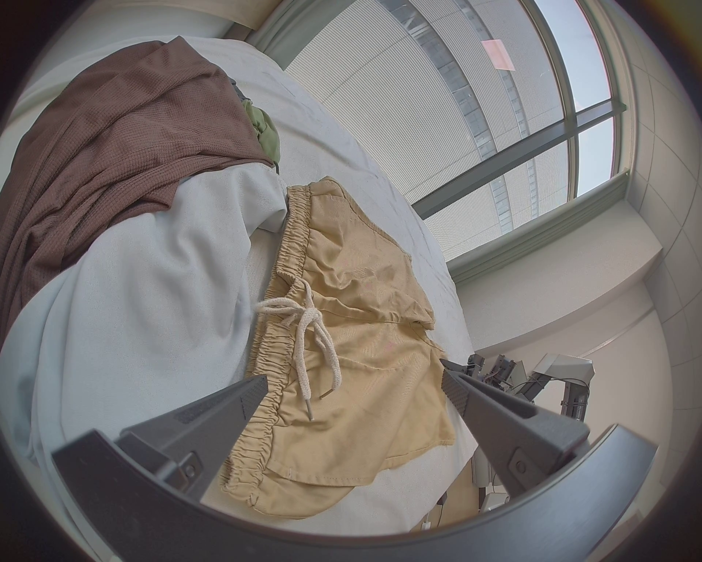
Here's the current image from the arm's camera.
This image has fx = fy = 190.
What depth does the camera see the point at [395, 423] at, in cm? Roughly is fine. 22
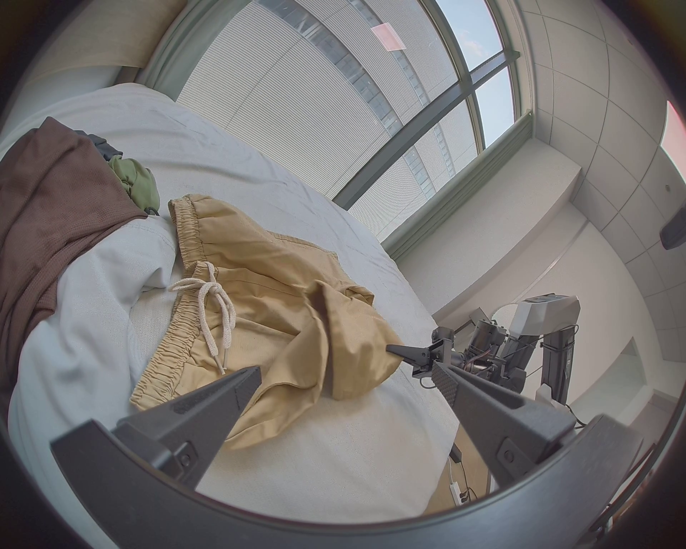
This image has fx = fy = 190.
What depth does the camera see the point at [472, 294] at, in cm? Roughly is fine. 230
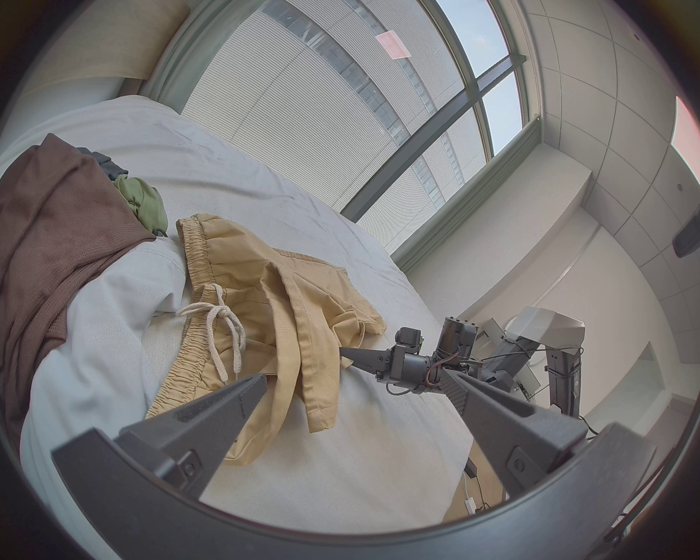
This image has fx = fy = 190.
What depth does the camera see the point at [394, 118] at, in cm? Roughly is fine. 112
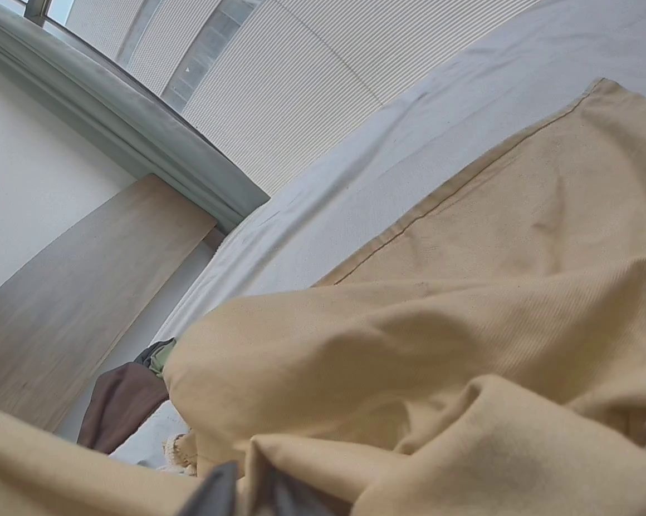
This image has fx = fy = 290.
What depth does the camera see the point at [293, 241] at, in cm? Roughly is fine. 44
